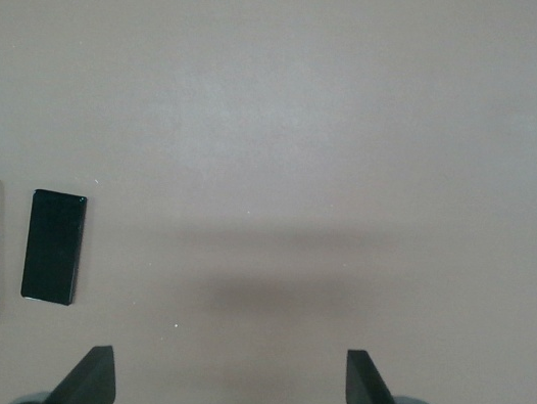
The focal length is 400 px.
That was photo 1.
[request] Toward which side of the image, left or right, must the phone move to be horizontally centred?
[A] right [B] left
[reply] [A]
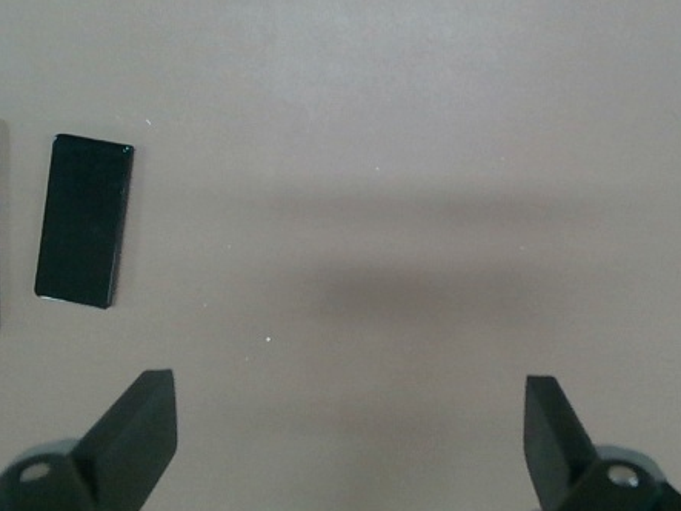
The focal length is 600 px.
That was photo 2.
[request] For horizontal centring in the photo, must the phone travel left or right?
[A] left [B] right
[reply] [B]
